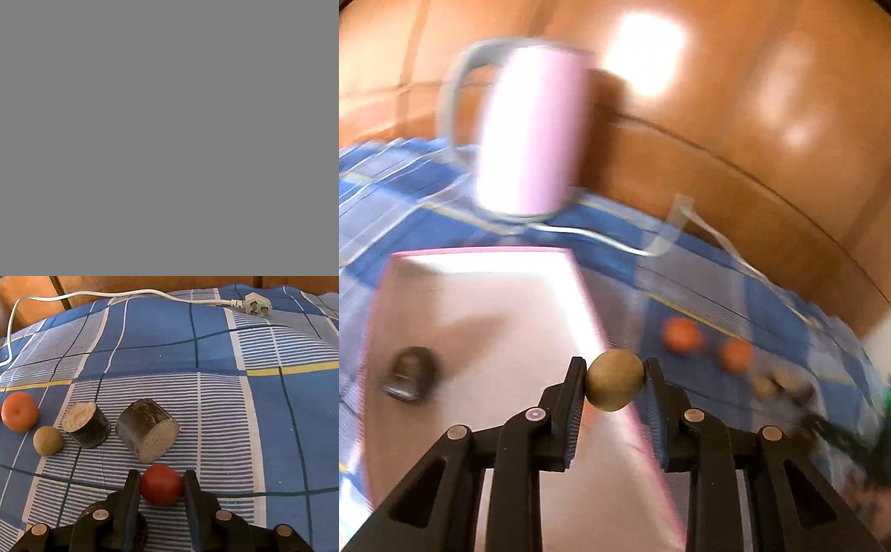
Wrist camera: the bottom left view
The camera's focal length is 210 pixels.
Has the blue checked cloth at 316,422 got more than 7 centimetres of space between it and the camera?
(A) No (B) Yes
B
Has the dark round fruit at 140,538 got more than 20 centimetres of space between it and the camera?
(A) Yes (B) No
B
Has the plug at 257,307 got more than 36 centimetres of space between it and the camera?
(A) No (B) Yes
A
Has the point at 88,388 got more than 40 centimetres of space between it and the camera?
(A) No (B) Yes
A
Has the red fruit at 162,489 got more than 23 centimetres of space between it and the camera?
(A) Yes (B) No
B
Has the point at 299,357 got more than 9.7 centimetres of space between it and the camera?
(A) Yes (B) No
A
